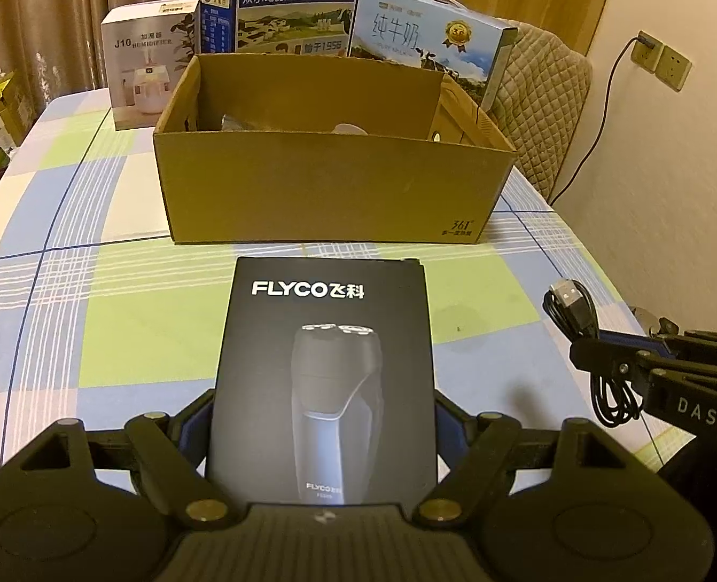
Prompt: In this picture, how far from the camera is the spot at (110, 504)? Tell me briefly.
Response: Estimated at 2.0 inches.

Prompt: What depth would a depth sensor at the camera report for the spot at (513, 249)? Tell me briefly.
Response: 17.9 inches, roughly.

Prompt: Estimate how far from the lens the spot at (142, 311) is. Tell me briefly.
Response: Approximately 12.2 inches.

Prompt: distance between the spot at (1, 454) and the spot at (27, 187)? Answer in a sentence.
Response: It comes to 14.3 inches.

